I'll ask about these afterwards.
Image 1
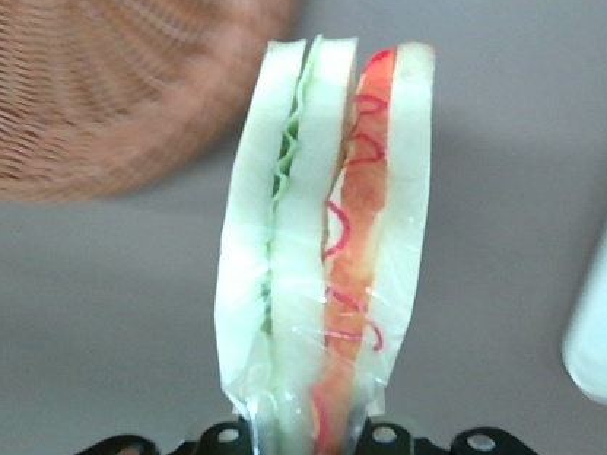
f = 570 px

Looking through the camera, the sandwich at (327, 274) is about 123 mm away.
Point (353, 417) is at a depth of 118 mm.
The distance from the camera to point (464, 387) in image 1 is 389 mm.
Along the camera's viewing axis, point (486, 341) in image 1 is 374 mm out.
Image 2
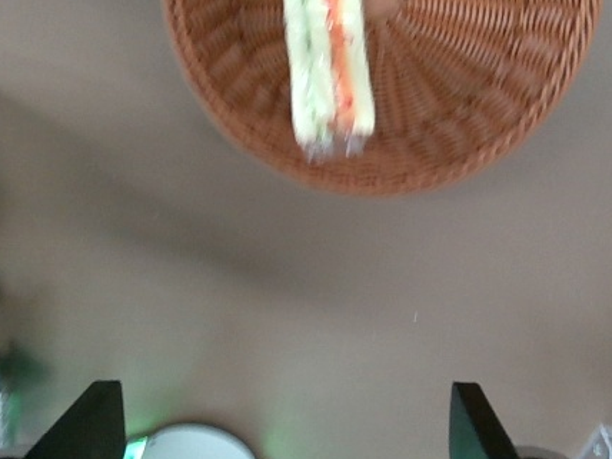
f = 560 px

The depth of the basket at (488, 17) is 400 mm.
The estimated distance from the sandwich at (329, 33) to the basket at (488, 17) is 136 mm.
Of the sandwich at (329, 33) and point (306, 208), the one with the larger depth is point (306, 208).
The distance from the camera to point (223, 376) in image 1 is 125 mm.
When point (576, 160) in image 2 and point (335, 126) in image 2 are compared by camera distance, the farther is point (576, 160) in image 2.
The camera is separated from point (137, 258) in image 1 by 388 mm.
